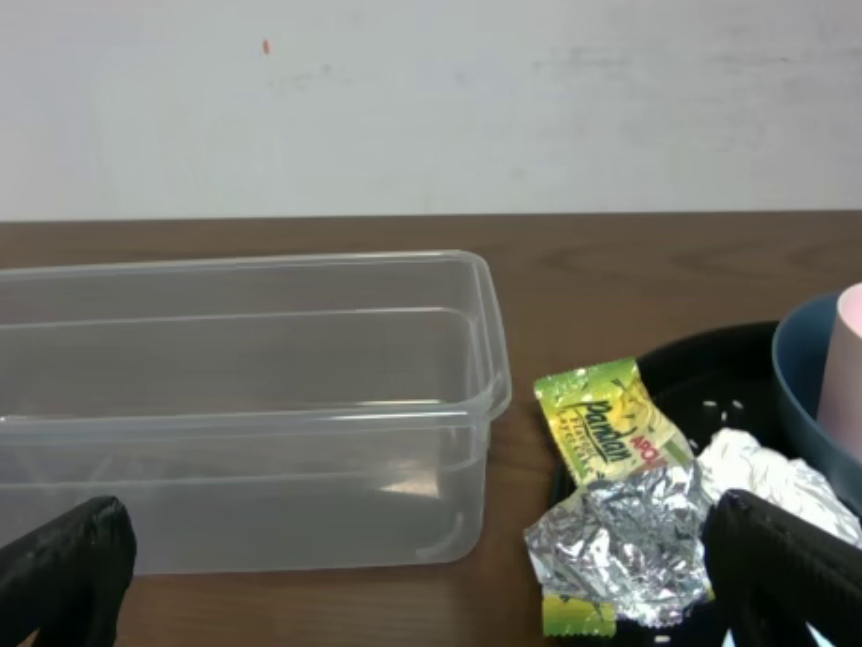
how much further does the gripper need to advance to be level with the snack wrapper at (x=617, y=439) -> 16.6 cm.
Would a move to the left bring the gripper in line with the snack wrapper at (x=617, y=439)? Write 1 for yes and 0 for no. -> 0
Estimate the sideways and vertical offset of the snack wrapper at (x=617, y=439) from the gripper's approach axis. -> Right 9.6 cm, down 11.3 cm.
